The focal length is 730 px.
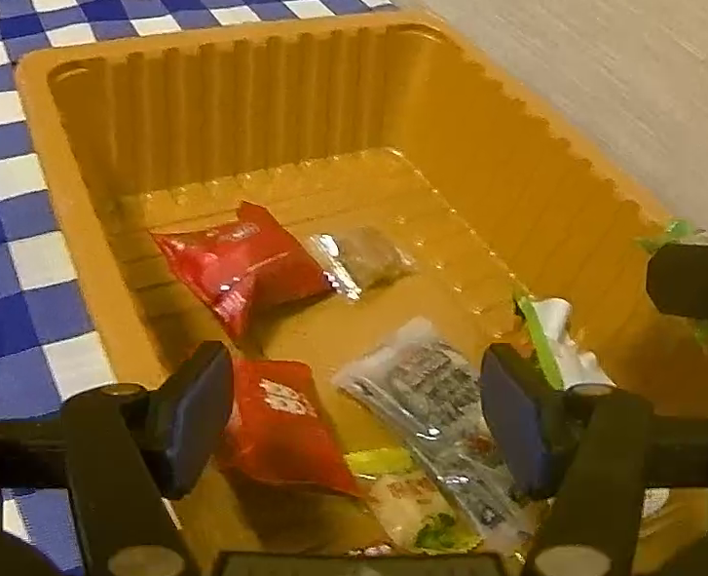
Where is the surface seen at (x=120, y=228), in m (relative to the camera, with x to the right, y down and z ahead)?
(-0.097, -0.023, 0.293)

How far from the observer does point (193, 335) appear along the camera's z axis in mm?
264

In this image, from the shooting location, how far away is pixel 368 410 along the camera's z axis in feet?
0.834

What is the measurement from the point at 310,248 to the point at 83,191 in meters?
0.101

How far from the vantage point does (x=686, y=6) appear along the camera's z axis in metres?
0.325

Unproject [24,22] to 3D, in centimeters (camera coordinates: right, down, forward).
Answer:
(-20.1, -15.4, 38.8)

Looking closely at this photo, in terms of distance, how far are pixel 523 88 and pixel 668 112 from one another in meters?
0.101

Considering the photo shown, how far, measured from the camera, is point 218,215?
1.022 ft

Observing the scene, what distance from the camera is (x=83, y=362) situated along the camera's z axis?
0.812 ft

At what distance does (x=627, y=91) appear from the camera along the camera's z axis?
37.3 cm

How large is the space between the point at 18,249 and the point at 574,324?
0.766ft

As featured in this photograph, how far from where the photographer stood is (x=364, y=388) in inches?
9.56

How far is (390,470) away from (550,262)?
12.8cm

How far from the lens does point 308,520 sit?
8.60 inches

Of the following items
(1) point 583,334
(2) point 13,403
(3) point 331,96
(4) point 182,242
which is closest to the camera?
(2) point 13,403

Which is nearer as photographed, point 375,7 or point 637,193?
point 637,193

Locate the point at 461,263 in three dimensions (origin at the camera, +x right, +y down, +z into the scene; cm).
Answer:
(4.7, -1.0, 32.2)

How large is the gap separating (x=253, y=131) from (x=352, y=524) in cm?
18.4

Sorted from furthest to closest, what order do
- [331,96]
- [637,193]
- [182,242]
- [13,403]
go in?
[331,96]
[637,193]
[182,242]
[13,403]

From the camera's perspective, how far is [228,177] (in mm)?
328

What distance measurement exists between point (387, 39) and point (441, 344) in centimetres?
16.0

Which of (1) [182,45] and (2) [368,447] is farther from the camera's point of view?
(1) [182,45]

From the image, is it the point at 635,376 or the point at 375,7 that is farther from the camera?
the point at 375,7
